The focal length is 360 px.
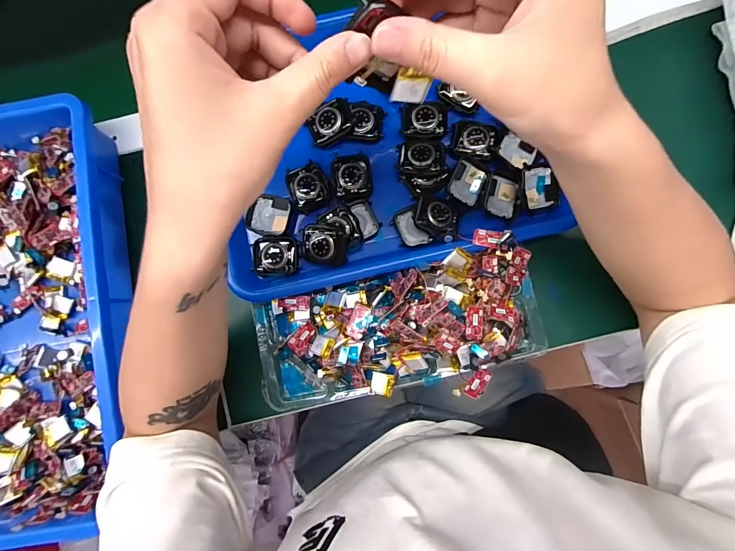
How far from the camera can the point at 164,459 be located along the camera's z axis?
0.233 metres

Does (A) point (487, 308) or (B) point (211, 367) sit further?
(A) point (487, 308)

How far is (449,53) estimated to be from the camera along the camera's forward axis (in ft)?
0.497

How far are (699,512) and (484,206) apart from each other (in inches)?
9.54

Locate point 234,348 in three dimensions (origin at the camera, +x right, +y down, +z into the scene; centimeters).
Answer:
(-13.5, 7.4, 36.0)

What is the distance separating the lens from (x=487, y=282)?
12.27 inches

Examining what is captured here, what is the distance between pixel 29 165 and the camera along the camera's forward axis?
12.91 inches

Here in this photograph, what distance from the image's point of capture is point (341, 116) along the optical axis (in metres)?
0.324

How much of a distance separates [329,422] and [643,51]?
58.7 cm

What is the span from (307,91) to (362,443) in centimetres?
42.7

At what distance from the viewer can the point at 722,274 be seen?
0.244 m

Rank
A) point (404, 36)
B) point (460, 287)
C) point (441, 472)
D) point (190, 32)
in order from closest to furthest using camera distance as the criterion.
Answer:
point (190, 32)
point (404, 36)
point (441, 472)
point (460, 287)

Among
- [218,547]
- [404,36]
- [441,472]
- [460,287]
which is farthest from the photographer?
[460,287]

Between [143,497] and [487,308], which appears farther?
[487,308]

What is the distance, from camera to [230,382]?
35.7cm

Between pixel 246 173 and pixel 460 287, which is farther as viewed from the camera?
pixel 460 287

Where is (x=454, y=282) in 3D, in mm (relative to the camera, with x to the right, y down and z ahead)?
(77, 6, 314)

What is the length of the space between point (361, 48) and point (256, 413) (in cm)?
31.3

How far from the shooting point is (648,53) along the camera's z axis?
382mm

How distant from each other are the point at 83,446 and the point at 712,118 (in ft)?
2.254

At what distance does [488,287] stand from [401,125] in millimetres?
170

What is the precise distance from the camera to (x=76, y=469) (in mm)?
329

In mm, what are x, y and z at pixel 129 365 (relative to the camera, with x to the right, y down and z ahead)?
(-158, 59, 236)
